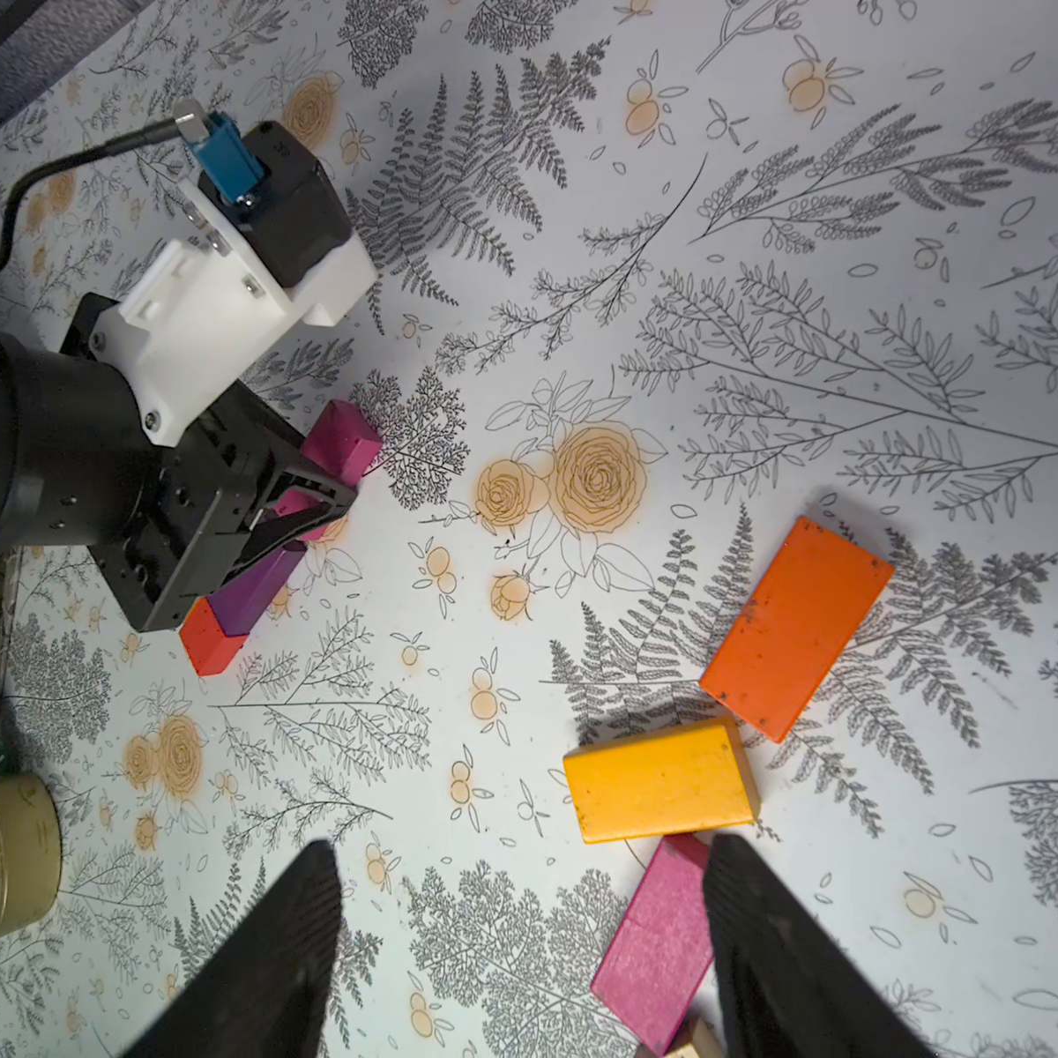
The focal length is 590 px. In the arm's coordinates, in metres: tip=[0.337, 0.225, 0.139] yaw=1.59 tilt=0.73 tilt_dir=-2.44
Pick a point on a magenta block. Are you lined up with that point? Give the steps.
Magenta block: at (659, 957)
Where the gripper would land, going straight down: (691, 729)
Gap right in the picture ≈ -0.012 m
Gap up in the picture ≈ -0.070 m
Picture right, in the arm's axes = (cos(yaw), sin(yaw)) = (cos(1.59), sin(1.59)) = (-0.019, 1.000)
Picture up, in the arm's axes = (-sin(yaw), cos(yaw)) = (-1.000, -0.019)
Move = gap right × picture right + gap up × picture up = -0.012 × (-0.019, 1.000) + (-0.070) × (-1.000, -0.019) = (0.070, -0.011) m
Goal = tip + move = (0.337, 0.225) + (0.070, -0.011) = (0.407, 0.214) m
Distance to move = √(0.070² + (-0.011)²) = 0.071 m
Lined up (within 0.02 m)? 0.071 ≥ 0.02, so no
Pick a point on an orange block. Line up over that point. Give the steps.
Orange block: at (823, 582)
Where the gripper would land, going straight down: (691, 729)
Gap right in the picture ≈ 0.040 m
Gap up in the picture ≈ 0.045 m
Picture right, in the arm's axes = (cos(yaw), sin(yaw)) = (cos(1.59), sin(1.59)) = (-0.019, 1.000)
Picture up, in the arm's axes = (-sin(yaw), cos(yaw)) = (-1.000, -0.019)
Move = gap right × picture right + gap up × picture up = 0.040 × (-0.019, 1.000) + 0.045 × (-1.000, -0.019) = (-0.046, 0.039) m
Goal = tip + move = (0.337, 0.225) + (-0.046, 0.039) = (0.291, 0.264) m
Distance to move = √((-0.046)² + 0.039²) = 0.060 m
Lined up to begin with (within 0.02 m)? 0.060 ≥ 0.02, so no
